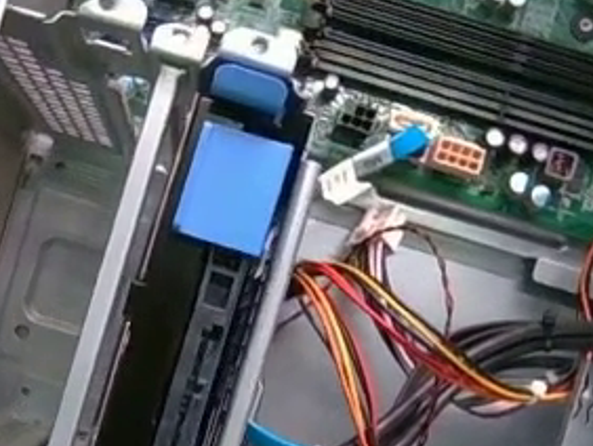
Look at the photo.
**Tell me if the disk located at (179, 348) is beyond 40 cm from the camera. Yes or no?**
No

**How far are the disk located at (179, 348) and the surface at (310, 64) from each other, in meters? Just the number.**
0.176

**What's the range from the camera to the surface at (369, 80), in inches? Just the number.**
13.3

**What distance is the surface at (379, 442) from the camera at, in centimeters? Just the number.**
27.5

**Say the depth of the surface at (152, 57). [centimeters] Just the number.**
19.9

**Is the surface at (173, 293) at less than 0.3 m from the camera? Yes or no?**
Yes

